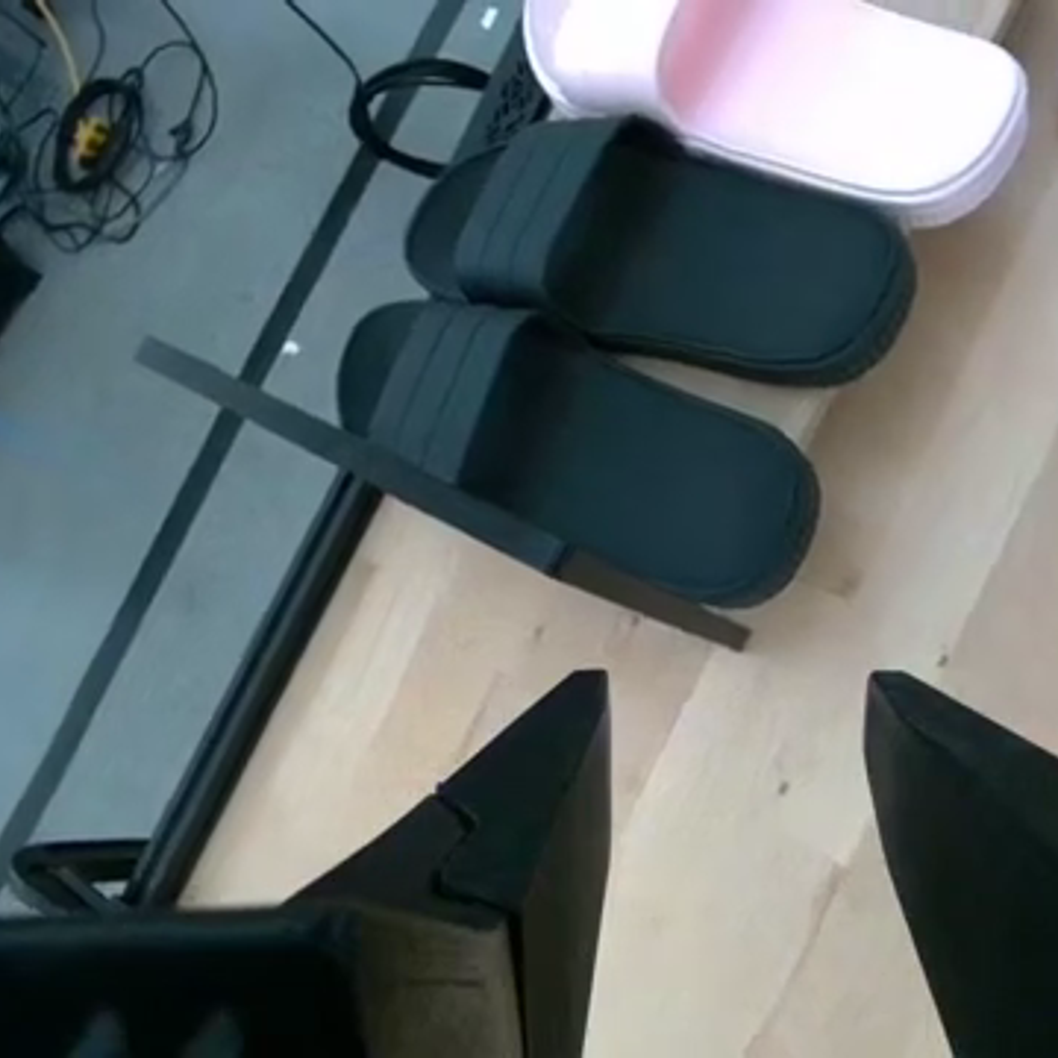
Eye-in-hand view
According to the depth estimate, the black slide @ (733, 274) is 38.7 centimetres from the camera.
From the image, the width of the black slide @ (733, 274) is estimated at 8.5 centimetres.
